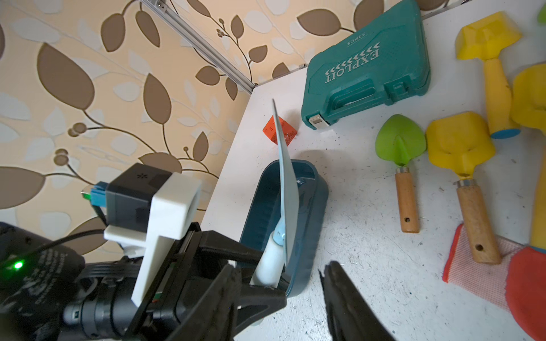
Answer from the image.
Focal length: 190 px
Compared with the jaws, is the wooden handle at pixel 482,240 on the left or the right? From what I can see, right.
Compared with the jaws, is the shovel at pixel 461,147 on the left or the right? From what I can see, right.
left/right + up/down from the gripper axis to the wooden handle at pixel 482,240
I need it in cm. Move the gripper 22.2 cm to the right and 7.3 cm down.
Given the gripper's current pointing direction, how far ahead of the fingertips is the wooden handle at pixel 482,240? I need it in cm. Looks like 9.2 cm.
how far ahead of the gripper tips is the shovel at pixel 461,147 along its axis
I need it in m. That'd be 0.170 m.
